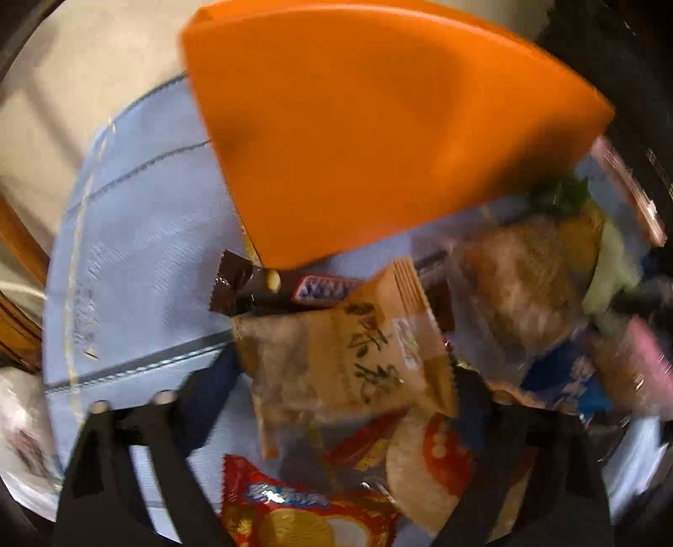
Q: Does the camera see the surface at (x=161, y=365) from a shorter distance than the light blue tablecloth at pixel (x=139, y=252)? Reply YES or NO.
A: YES
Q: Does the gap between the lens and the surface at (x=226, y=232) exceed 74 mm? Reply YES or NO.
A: YES
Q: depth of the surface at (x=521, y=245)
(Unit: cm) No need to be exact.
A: 12 cm
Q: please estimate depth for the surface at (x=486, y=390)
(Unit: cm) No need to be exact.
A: 7 cm
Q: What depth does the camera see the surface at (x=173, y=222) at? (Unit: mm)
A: 147 mm
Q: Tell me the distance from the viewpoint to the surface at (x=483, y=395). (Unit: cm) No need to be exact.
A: 7 cm
